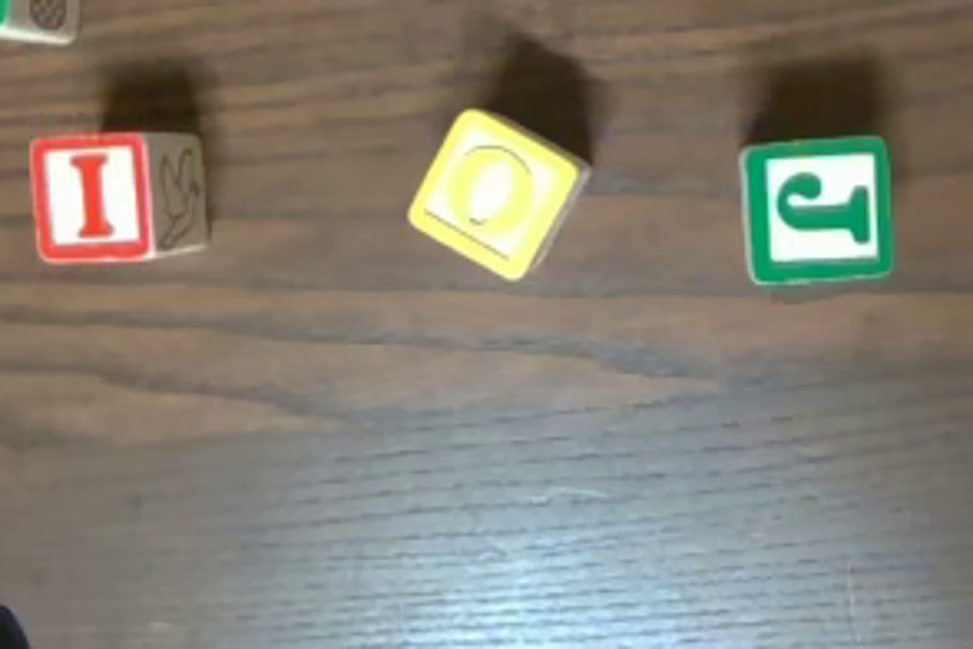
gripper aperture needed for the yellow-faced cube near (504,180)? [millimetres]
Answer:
30 millimetres
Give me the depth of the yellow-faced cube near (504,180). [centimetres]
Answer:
23.7 centimetres
